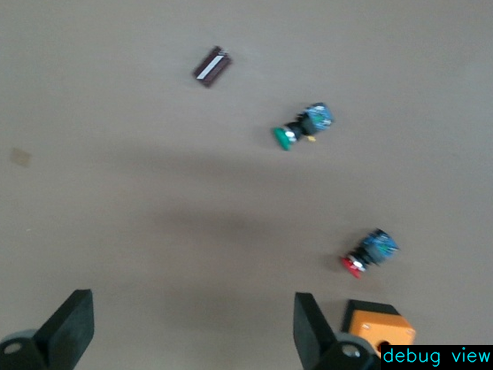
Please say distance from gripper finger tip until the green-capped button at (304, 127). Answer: 36.0 centimeters from the fingertips.
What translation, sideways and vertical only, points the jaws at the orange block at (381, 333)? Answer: Shift 25.1 centimeters to the right and 21.0 centimeters down.
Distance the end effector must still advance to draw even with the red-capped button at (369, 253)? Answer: 33.5 centimeters.
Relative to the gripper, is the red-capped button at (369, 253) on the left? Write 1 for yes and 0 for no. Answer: 0
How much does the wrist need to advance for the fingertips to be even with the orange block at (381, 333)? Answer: Something like 30.9 centimeters.
